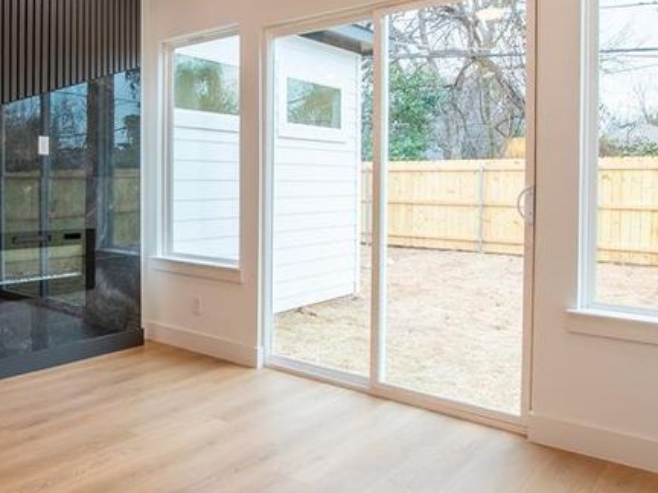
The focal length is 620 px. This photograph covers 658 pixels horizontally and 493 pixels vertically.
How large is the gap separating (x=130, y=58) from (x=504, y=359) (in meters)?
3.21

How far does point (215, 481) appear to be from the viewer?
2.72m

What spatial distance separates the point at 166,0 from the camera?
457 cm

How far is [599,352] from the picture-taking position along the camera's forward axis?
3.27 metres

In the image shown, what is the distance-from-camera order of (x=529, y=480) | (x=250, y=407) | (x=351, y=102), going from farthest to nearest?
(x=351, y=102)
(x=250, y=407)
(x=529, y=480)

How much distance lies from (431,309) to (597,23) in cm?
172

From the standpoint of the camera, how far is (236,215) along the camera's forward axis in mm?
4427

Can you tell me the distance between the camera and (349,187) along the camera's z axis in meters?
4.45

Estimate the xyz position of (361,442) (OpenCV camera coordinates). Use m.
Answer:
(0.12, 0.94, 3.26)

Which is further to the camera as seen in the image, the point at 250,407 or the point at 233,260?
the point at 233,260

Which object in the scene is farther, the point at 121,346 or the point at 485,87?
the point at 121,346

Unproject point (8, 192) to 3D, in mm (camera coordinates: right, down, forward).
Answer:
(-2043, -335, 3650)

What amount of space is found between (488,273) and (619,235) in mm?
654

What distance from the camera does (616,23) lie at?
321 centimetres

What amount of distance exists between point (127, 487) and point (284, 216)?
231cm

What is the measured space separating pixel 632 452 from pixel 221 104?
10.3 ft

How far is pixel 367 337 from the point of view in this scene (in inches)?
167

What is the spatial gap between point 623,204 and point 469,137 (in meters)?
0.78

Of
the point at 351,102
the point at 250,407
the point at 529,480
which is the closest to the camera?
the point at 529,480

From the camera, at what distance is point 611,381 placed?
326 cm

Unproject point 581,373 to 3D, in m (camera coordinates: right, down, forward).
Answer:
(1.13, 0.57, 3.32)

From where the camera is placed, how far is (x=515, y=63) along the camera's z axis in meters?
3.43
